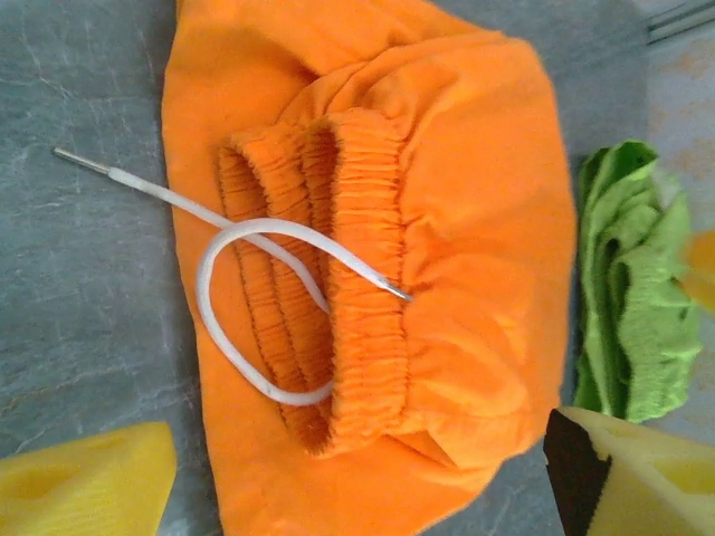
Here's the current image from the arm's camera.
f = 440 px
Operator: depth check: the spot at <582, 471> beyond the drawstring at <205, 293>? Answer yes or no.
Robot: no
Operator: From the camera, how far is the spot at <497, 342>?
Robot: about 23.0 cm
Operator: When you look at this photo, can you tell me which of the two, the spot at <65, 500> or the spot at <105, 86>, is positioned farther away from the camera that took it?
Robot: the spot at <105, 86>
